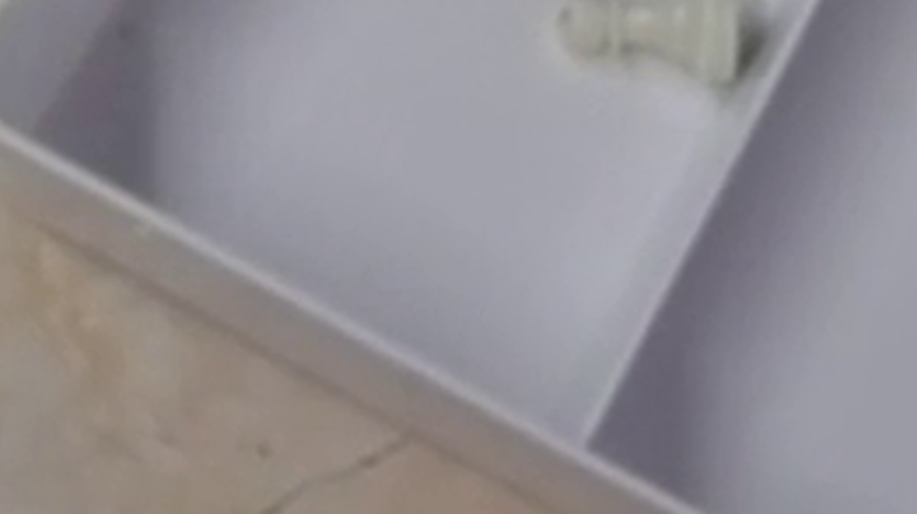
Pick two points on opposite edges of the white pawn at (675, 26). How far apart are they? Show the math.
Actual span ≈ 2.5 cm
Edge pixels: (558, 26), (743, 26)
Span in pixels = 743 - 558 = 185 px
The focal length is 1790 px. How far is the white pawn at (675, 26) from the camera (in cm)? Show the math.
Depth = focal length * actual span / span in pixels = 1790 * 2.5 / 185 = 24.2 cm
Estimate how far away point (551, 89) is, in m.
0.236
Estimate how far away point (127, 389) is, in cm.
22.2
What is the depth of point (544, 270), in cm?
23.1
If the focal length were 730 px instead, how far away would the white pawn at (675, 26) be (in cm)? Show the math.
Depth = focal length * actual span / span in pixels = 730 * 2.5 / 185 = 9.9 cm
